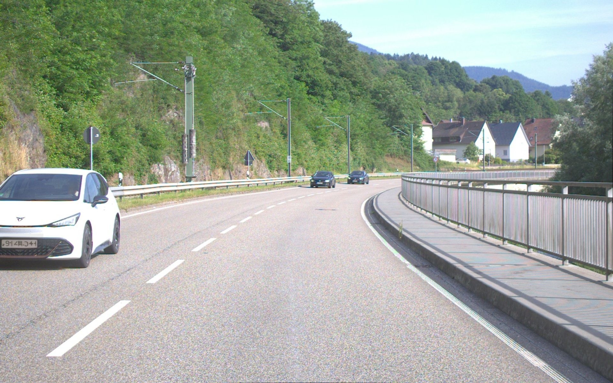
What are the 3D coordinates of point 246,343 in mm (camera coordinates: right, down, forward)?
(-512, 1379, 9722)

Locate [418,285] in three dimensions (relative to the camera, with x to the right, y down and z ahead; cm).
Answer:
(155, 133, 1489)

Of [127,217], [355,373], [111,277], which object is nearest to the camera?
[355,373]

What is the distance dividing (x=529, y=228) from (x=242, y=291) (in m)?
6.69

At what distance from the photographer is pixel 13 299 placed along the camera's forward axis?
12.7 m

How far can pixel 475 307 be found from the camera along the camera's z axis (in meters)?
12.7

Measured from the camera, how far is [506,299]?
1252 cm

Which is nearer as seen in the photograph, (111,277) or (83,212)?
(111,277)

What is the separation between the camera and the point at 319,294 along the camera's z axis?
13800 millimetres

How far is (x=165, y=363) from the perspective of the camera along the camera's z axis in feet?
28.4

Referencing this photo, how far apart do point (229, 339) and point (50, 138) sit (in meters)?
49.9

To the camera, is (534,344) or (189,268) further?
(189,268)

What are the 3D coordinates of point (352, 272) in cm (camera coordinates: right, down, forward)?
(75, 130, 1701)

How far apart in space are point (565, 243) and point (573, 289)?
3.62m

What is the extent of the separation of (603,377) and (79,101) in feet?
200

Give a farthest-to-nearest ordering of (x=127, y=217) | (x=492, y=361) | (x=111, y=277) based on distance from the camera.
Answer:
(x=127, y=217)
(x=111, y=277)
(x=492, y=361)

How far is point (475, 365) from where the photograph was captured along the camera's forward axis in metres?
8.65

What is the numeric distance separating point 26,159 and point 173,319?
145ft

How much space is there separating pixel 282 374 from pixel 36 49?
179 ft

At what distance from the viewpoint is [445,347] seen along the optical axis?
9.70 m

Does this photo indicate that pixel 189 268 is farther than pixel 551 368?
Yes

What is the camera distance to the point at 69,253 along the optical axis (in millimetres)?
17407

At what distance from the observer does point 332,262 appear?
60.9ft
